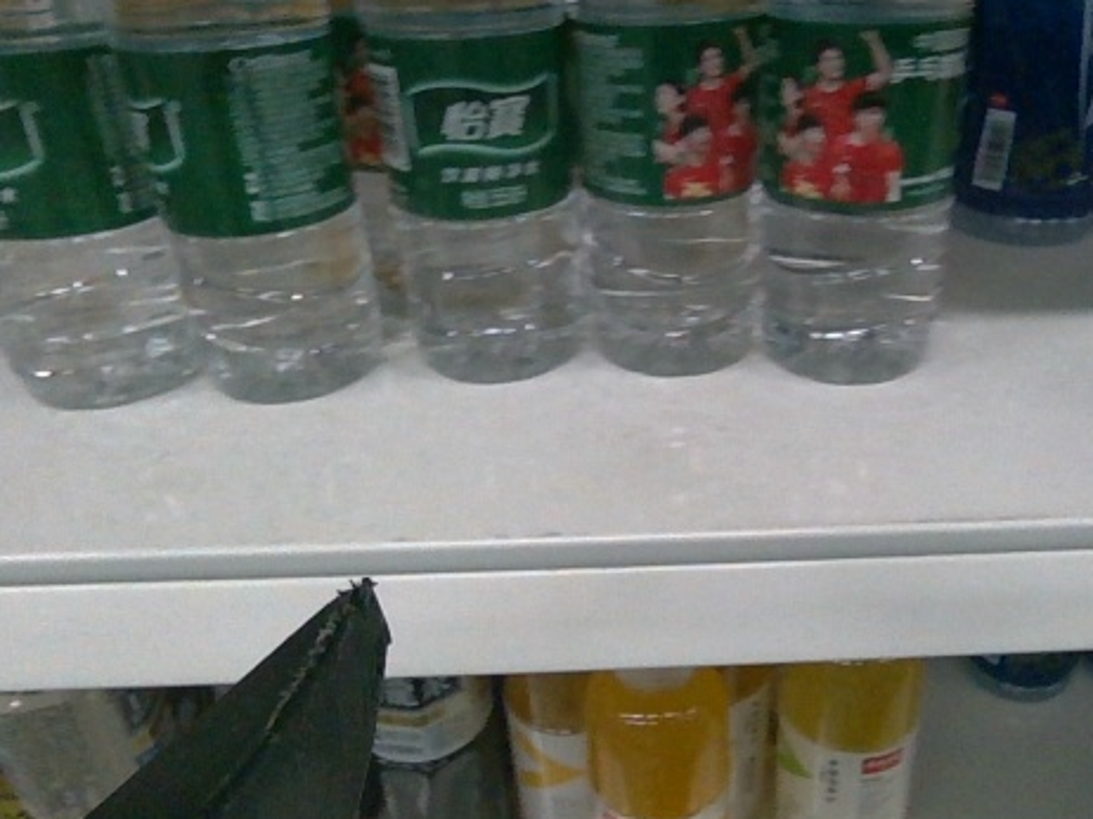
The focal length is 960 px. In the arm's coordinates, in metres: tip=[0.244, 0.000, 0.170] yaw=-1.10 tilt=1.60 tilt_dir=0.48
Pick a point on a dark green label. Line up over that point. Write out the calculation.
Dark green label: pixel (240, 129)
Where the gripper would land: below the image
Offset right in the image ≈ -0.135 m
Offset up in the image ≈ 0.200 m
Image right, in the arm's axes = (cos(yaw), sin(yaw)) = (cos(-1.10), sin(-1.10)) = (0.454, -0.891)
Image up, in the arm's axes = (-sin(yaw), cos(yaw)) = (0.891, 0.454)
Move = offset right × image right + offset up × image up = -0.135 × (0.454, -0.891) + 0.200 × (0.891, 0.454) = (0.117, 0.211) m
New position = tip + move = (0.244, 0.000) + (0.117, 0.211) = (0.361, 0.211) m
Length of the move = √(0.117² + 0.211²) = 0.241 m
Already lined up (within 0.02 m)? 0.241 ≥ 0.02, so no
